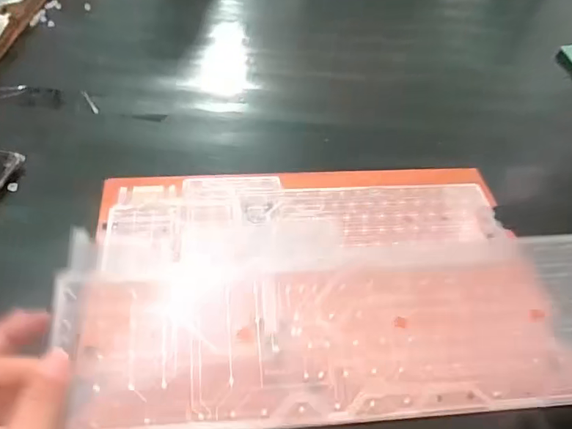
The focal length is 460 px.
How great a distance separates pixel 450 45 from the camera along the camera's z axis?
2568 millimetres

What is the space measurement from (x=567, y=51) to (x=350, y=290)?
2.206 feet

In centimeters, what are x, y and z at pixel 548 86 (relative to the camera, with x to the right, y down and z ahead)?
(115.5, -55.8, 211.9)

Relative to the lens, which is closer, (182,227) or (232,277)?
(232,277)

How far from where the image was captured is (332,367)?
0.964 ft

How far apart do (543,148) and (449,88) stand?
650mm

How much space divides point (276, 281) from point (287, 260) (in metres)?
0.136

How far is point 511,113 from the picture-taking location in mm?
2417

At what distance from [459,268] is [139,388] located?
1.084 feet

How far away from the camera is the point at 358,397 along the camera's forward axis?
0.946 ft

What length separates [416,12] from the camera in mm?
2503

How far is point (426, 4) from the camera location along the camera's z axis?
2.468 meters

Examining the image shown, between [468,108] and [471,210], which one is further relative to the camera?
[468,108]

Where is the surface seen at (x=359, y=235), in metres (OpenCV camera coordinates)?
(0.075, 0.023, 0.478)

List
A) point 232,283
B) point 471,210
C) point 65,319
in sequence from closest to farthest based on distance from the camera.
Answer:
point 65,319
point 232,283
point 471,210

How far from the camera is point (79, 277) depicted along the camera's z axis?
27.4 centimetres

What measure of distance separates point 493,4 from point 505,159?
771 mm

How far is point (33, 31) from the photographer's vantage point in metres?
0.717

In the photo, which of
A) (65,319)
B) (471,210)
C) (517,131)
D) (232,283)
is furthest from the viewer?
(517,131)

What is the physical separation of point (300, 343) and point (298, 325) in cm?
1.2

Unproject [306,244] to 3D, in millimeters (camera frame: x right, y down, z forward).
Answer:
(20, 32, 464)

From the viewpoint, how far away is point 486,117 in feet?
8.359

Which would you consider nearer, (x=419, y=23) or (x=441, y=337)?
(x=441, y=337)
